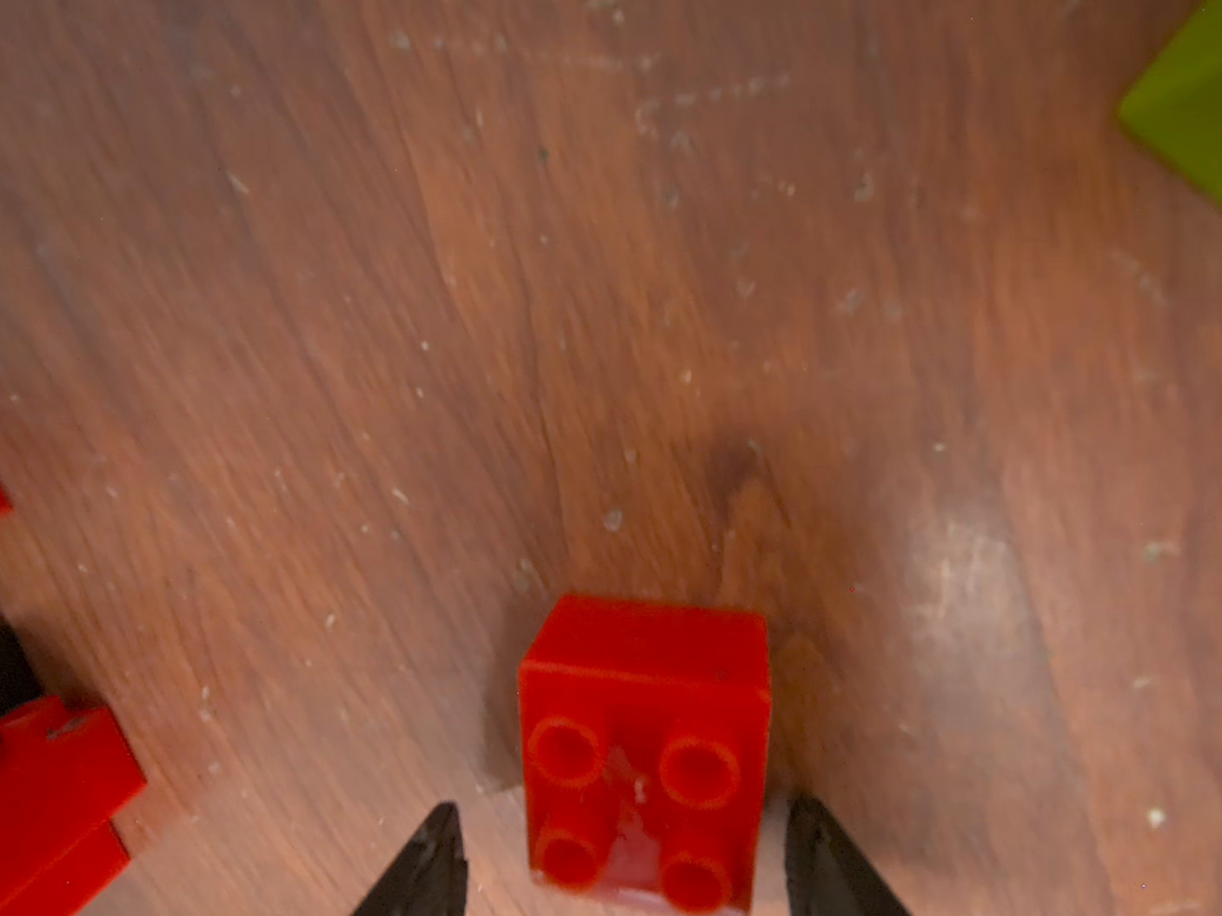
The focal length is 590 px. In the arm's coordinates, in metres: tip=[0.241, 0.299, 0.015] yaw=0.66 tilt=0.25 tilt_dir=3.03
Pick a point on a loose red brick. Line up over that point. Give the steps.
Loose red brick: pixel (643, 751)
Where the gripper would land: (634, 837)
Offset right in the picture ≈ 0.003 m
Offset up in the picture ≈ 0.023 m
Picture right, in the arm's axes = (cos(yaw), sin(yaw)) = (cos(0.66), sin(0.66)) = (0.790, 0.613)
Picture up, in the arm's axes = (-sin(yaw), cos(yaw)) = (-0.613, 0.790)
Move = offset right × picture right + offset up × picture up = 0.003 × (0.790, 0.613) + 0.023 × (-0.613, 0.790) = (-0.012, 0.020) m
Target = tip + move = (0.241, 0.299) + (-0.012, 0.020) = (0.229, 0.319) m
Length of the move = √((-0.012)² + 0.020²) = 0.023 m
Lined up to begin with (within 0.02 m)? 0.023 ≥ 0.02, so no
